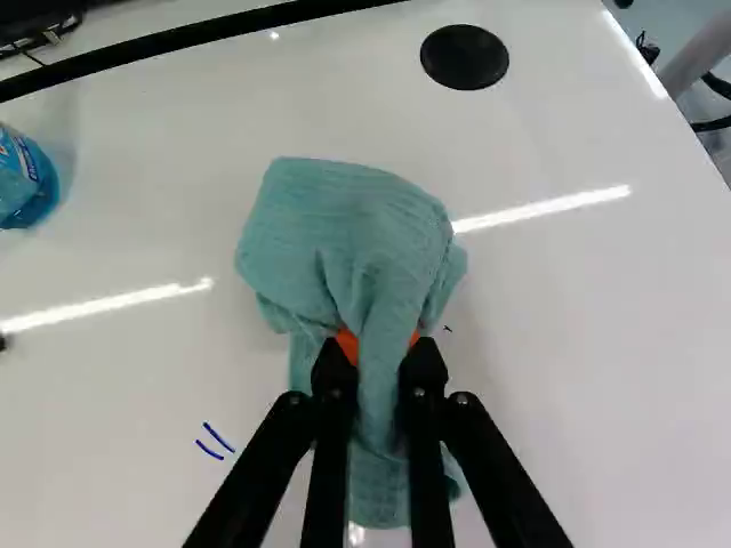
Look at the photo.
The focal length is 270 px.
The depth at the point at (200, 209) is 23.7 centimeters.
The tabletop seen at (571, 343) is at a depth of 20.7 centimeters.
Measured in 3D, the distance from the tabletop seen at (571, 343) to the point at (182, 346) is 29.8 centimeters.
